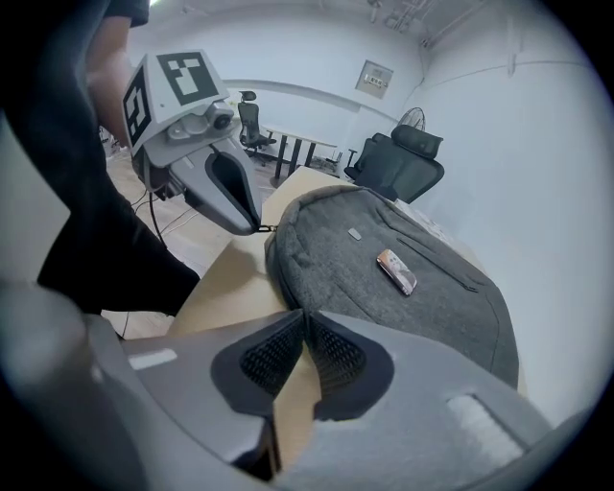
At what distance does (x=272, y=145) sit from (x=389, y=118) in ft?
6.92

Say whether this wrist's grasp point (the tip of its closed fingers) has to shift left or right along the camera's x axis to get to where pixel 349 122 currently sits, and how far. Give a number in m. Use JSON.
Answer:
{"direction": "right", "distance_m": 0.678}

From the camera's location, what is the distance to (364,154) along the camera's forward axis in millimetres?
1974

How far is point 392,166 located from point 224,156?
3.228ft

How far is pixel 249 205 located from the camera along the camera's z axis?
15.8 centimetres

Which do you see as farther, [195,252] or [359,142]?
[359,142]

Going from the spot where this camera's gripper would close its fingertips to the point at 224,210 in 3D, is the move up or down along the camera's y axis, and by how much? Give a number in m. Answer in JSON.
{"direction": "up", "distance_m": 0.081}

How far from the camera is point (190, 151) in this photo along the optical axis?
0.10 m

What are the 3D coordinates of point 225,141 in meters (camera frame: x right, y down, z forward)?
(-0.093, -0.112, 0.135)

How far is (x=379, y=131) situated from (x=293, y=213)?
2.64 m

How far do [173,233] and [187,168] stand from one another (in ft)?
4.74

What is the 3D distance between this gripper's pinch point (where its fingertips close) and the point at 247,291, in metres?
0.09

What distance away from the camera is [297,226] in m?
0.20

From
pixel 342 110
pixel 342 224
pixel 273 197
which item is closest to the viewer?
pixel 342 224

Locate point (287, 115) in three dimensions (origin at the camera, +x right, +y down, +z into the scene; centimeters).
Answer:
(-32.1, -201.6, 192.5)

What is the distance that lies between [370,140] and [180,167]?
256.4 centimetres

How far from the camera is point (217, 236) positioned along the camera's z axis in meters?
1.16

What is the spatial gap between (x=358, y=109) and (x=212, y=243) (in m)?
2.64

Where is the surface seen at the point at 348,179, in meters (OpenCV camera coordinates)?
(0.706, -1.008, 2.304)

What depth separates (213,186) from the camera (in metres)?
0.12

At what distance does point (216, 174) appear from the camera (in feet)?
0.49

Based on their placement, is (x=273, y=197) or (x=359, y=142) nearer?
(x=273, y=197)

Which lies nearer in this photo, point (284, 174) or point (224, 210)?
point (224, 210)

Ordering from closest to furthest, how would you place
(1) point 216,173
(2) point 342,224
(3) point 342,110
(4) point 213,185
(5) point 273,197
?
(4) point 213,185, (1) point 216,173, (2) point 342,224, (5) point 273,197, (3) point 342,110

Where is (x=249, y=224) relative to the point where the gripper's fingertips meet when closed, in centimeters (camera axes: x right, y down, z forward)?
(-5.6, -6.9, 4.7)

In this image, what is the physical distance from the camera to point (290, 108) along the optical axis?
6.070ft

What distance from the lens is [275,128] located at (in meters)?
1.35
